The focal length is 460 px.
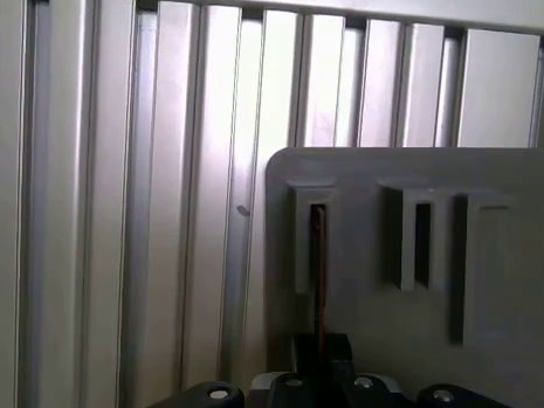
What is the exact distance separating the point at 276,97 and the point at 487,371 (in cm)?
13.8

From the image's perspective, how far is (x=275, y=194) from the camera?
0.174 metres

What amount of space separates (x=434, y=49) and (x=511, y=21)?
0.108 feet

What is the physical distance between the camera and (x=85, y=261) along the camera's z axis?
0.180 metres

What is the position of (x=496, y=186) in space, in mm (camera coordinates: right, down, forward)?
(87, -7, 177)

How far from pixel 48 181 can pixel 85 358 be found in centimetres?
7.1

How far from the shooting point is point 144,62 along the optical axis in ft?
0.582

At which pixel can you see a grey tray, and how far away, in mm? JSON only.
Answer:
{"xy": [514, 392], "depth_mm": 184}

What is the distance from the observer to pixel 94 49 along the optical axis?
0.575 feet

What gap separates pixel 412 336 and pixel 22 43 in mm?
186

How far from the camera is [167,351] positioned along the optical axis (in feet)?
0.603

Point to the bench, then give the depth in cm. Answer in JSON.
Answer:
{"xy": [82, 216], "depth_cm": 17.9}

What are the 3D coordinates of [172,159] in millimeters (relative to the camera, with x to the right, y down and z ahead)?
(-38, -17, 178)

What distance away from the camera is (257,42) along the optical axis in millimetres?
179

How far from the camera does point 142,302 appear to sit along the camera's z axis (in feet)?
0.602

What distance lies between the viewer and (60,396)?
0.600 ft
